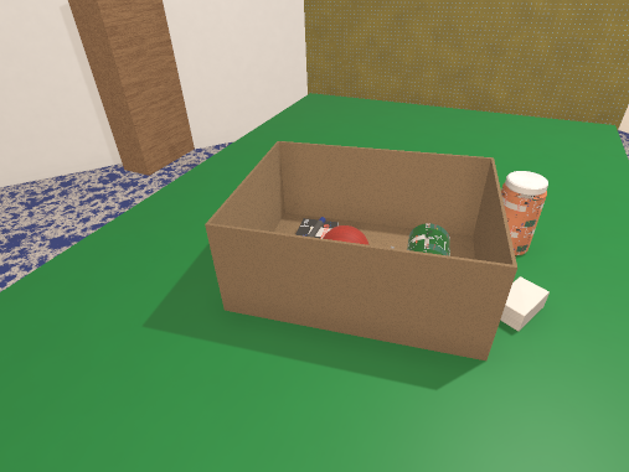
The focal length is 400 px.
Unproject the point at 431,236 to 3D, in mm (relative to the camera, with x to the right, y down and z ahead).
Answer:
(198, 0, 673)

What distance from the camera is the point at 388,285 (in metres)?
0.528

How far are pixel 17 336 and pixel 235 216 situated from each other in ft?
1.258

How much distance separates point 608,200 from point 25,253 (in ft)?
8.160

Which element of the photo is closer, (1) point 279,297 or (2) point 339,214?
(1) point 279,297

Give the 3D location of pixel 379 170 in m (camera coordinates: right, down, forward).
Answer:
(0.125, -0.126, 0.759)

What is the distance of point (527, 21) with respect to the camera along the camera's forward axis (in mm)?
1175

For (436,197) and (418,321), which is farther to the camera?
(436,197)

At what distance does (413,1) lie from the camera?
127.3cm

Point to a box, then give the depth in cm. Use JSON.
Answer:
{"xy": [522, 302], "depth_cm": 59.9}

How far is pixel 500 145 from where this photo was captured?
1134 mm

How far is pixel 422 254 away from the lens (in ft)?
1.591

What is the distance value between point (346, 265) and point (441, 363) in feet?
0.636

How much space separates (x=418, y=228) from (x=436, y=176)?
4.35 inches

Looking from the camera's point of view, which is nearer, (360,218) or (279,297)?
(279,297)

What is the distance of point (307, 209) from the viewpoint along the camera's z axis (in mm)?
859

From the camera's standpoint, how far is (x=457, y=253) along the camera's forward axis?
74.7cm

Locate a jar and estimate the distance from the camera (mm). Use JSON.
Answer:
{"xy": [524, 206], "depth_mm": 671}

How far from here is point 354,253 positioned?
1.680 ft
